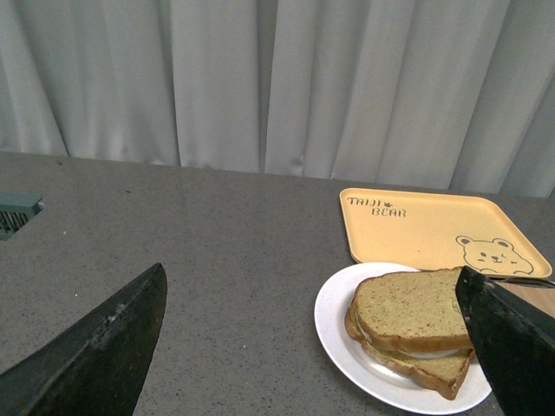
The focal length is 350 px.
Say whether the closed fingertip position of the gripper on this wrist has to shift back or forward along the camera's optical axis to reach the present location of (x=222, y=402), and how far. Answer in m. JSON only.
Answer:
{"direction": "forward", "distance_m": 0.237}

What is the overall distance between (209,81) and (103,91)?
229mm

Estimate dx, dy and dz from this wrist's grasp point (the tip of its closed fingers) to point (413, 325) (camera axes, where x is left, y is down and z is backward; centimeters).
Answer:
(-12.8, 9.6, -24.8)

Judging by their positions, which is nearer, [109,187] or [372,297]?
[372,297]

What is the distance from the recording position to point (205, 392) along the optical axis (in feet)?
1.137

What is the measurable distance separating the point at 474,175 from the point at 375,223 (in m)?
0.287

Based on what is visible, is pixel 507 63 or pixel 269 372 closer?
pixel 269 372

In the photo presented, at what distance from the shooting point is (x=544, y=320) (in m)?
0.075

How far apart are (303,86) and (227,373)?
498 mm

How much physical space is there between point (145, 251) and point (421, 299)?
15.26 inches

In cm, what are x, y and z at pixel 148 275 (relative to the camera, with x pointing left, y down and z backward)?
(3.3, 1.6, -8.9)

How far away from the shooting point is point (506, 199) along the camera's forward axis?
0.729 metres

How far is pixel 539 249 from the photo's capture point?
58.5cm

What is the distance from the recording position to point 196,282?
47.4 cm

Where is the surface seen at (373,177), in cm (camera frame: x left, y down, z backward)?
(-20.6, -7.7, -74.1)

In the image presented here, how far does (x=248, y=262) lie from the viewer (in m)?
0.516

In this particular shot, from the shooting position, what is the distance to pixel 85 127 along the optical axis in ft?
2.439

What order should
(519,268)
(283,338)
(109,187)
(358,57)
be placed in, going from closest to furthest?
(283,338), (519,268), (358,57), (109,187)

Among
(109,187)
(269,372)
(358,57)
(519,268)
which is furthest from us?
(109,187)

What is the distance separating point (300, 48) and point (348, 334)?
0.472 m

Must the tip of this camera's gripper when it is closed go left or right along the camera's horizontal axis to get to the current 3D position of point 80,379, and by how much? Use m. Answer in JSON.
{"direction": "left", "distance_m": 0.046}

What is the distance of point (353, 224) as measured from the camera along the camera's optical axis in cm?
61.3

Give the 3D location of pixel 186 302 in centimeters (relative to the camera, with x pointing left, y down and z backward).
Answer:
(11.7, 11.5, -44.3)

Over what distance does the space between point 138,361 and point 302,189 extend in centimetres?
63.8

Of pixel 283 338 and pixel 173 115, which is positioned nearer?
pixel 283 338

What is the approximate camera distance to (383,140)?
0.687 metres

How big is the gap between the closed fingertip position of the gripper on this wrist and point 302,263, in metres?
0.424
